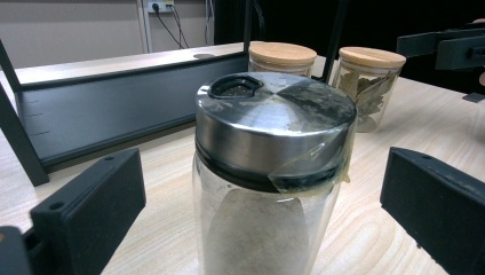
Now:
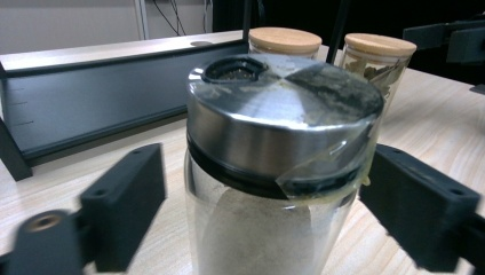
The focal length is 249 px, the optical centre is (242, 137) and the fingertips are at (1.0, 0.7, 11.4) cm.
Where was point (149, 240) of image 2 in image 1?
[156, 240]
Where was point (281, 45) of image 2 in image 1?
[279, 59]
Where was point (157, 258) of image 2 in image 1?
[165, 255]
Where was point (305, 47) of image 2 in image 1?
[301, 61]
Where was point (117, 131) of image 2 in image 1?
[127, 139]
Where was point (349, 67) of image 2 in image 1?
[343, 78]
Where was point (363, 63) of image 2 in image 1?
[356, 75]
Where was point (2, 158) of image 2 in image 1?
[23, 165]
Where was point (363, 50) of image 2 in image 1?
[356, 63]
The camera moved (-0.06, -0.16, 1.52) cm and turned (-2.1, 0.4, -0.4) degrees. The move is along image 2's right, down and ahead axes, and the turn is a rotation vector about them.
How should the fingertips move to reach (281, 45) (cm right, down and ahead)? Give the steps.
Match in image 1: (279, 59)
Lens distortion: small
With the camera's turn undone = (279, 59) rotated by (2.1, -0.4, 0.4) degrees = (278, 49)
Parallax in y = 49 - 45 = 4 px, too small to triangulate
Depth ≈ 21.6 cm
Right of the camera = (x - centre x) * depth / focal length = (281 - 242) * 21.6 / 249 = 3.4 cm
Down from the camera = (y - centre y) * depth / focal length = (45 - 137) * 21.6 / 249 = -8.0 cm
Offset = (right, down, depth) - fingertips = (3.4, -8.0, 21.6) - (1.0, 0.7, 11.4) = (2.4, -8.7, 10.2) cm
If I closed now, would that point be between the fingertips? no
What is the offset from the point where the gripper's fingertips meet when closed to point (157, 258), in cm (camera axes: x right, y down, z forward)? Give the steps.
Match in image 1: (165, 255)
Lens distortion: small
With the camera's turn undone = (165, 255) rotated by (2.1, -0.4, 0.4) degrees = (164, 244)
Parallax in y = 244 - 258 = -14 px
Pixels from centre = 244 - 137 = 107 px
Depth = (focal length * move down - pixels from centre * move ahead) / parallax = (249 * (-0.16) - 107 * 1.52) / (-14) = (-39.84 - 162.64) / (-14) = -202.48 / (-14) = 14.5 cm
Right of the camera = (x - centre x) * depth / focal length = (157 - 242) * 14.5 / 249 = -4.9 cm
Down from the camera = (y - centre y) * depth / focal length = (258 - 137) * 14.5 / 249 = 7.0 cm
Offset = (right, down, depth) - fingertips = (-4.9, 7.0, 14.5) - (1.0, 0.7, 11.4) = (-5.9, 6.3, 3.1) cm
If I closed now, would that point be between the fingertips? no
